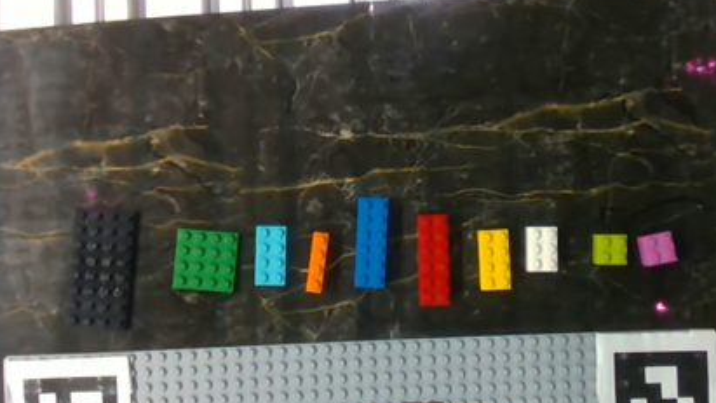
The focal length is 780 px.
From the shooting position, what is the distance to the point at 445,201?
0.421 meters

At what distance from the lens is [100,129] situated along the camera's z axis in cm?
44.0

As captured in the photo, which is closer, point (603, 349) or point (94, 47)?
point (603, 349)

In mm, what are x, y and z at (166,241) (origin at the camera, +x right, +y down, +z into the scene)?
(-102, 21, 435)

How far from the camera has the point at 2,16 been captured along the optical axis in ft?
1.473

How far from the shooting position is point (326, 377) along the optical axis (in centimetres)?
42.3

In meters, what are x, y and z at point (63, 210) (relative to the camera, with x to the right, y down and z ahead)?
(-0.156, 0.005, 0.441)

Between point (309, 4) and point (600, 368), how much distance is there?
251 millimetres

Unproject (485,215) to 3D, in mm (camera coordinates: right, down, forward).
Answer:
(68, 8, 419)

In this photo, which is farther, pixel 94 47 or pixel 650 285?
pixel 94 47

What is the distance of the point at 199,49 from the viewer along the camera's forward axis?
17.15 inches

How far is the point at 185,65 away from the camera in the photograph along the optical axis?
43.6 centimetres

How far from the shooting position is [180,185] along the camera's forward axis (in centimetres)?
43.5

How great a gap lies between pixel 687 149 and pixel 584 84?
0.214 ft

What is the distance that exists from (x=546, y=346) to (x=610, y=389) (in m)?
0.041

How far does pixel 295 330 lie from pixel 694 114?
0.801 ft

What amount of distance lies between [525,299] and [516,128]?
92mm

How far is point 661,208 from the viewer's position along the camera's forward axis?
41.0 cm

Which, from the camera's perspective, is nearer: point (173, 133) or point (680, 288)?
point (680, 288)

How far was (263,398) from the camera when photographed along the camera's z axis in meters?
0.426

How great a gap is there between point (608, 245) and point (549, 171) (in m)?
0.050
